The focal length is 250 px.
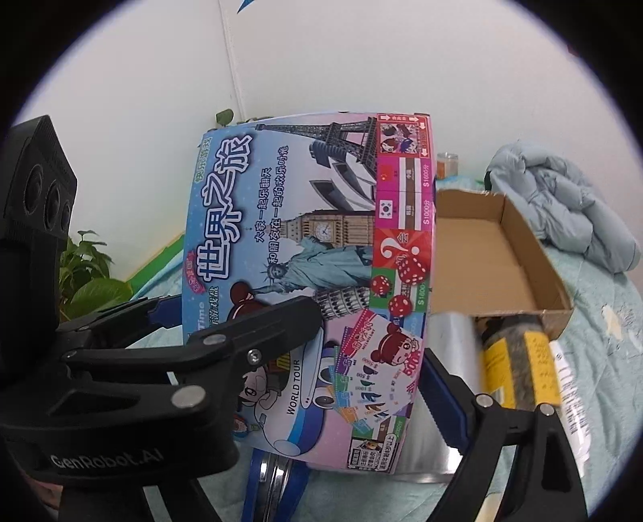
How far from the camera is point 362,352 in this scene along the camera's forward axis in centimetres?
9.3

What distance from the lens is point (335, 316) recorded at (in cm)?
9.6

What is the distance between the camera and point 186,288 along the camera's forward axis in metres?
0.117

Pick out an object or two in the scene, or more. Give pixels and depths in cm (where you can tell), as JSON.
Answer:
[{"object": "silver cylinder", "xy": [446, 361]}, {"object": "yellow-labelled jar", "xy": [515, 361], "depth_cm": 15.6}]

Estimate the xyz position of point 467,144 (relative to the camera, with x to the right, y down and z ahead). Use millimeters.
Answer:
(528, -468, 685)

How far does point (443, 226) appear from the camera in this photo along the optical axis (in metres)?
0.452

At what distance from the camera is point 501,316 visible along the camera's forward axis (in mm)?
196

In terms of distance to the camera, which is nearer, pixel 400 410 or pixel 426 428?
pixel 400 410

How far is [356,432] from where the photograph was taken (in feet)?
0.303

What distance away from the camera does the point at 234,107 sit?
814 millimetres

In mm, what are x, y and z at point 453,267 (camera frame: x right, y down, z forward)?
(212, -10, 355)

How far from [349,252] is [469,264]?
1.136 ft

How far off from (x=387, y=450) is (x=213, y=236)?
0.433 feet

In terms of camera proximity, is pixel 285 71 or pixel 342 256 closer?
pixel 342 256

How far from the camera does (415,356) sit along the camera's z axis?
0.086 m

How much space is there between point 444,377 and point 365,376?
0.032 metres

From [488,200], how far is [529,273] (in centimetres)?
19.7

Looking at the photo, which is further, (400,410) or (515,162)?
(515,162)
